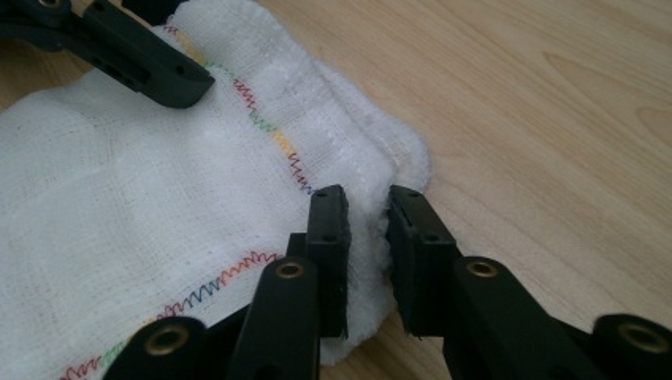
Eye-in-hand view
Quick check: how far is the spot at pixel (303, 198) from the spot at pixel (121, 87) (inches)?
Around 3.1in.
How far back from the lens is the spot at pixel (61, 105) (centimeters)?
Approximately 11.1cm.
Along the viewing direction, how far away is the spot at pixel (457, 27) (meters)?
The depth is 0.150m.
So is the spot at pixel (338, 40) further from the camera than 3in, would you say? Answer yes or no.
Yes
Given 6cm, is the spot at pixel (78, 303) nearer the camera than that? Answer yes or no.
No
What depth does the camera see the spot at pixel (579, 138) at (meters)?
It's roughly 0.124m from the lens.
